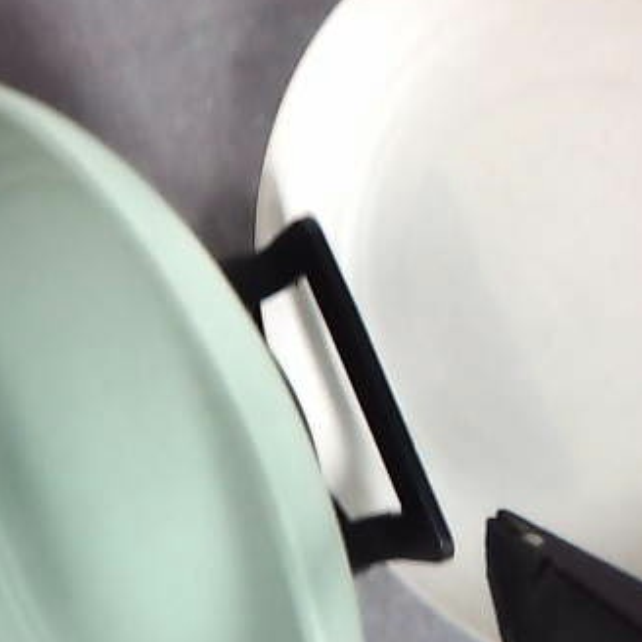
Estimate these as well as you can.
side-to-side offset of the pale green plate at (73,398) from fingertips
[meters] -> 0.032 m to the left
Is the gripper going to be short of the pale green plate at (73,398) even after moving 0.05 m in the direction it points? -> yes
